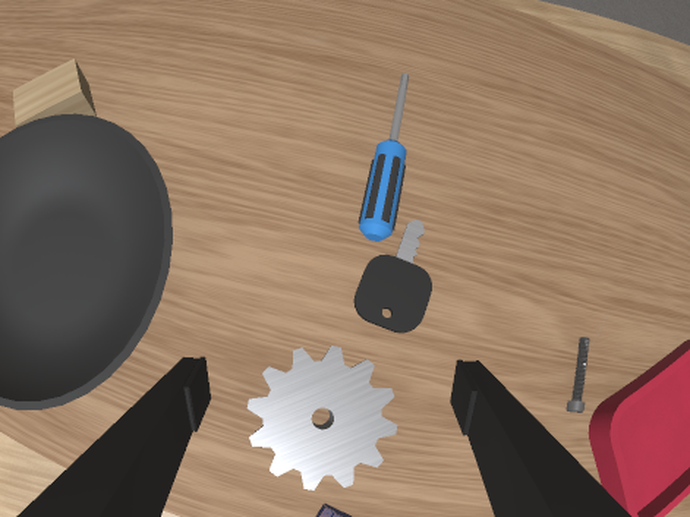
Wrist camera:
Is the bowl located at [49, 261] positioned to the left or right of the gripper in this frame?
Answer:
Left, I think.
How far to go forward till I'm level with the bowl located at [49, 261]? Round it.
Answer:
Something like 3 cm.
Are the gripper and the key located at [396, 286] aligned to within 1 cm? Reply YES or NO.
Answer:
NO.
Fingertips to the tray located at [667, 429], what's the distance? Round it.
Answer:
That's about 16 cm.
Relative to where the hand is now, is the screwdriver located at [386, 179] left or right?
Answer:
Right, that's it.
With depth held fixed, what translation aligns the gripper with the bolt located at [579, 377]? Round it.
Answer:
Adjust 10 cm right and 2 cm down.
